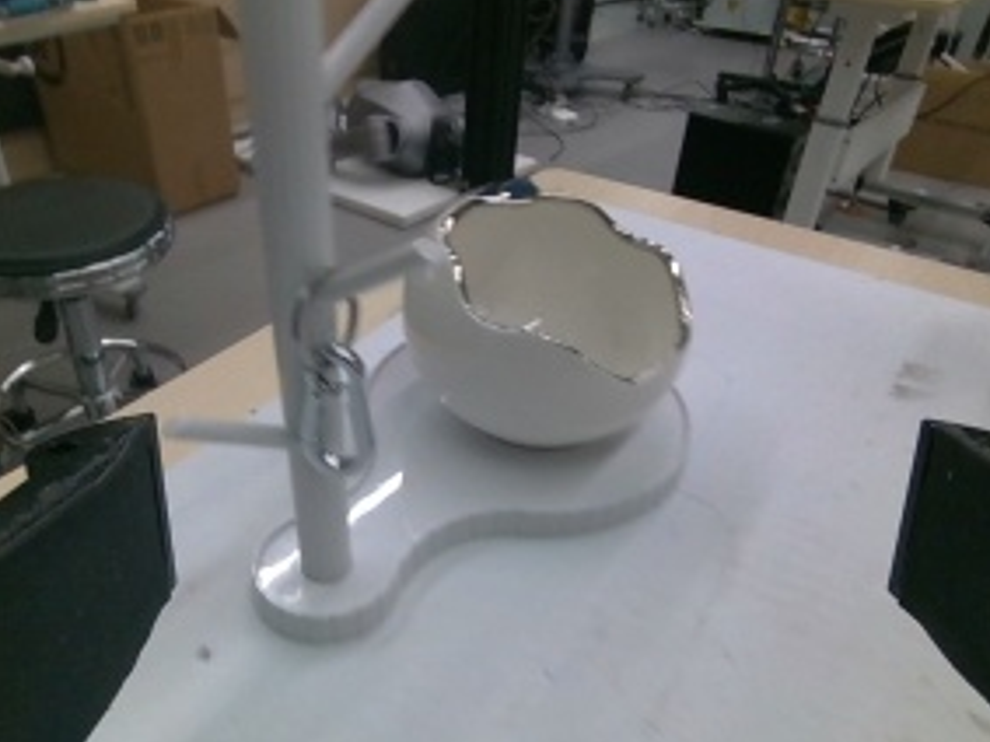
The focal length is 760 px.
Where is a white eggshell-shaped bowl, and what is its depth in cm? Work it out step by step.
Location: (550, 309)
Endpoints: (407, 322), (687, 322)
Span in pixels = 687 − 407 = 280 px
Actual span ≈ 13.2 cm
Depth = focal length × actual span / span in pixels = 760 × 13.2 / 280 = 35.8 cm
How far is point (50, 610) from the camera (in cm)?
6.5
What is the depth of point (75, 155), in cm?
212.0
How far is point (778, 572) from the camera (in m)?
0.33
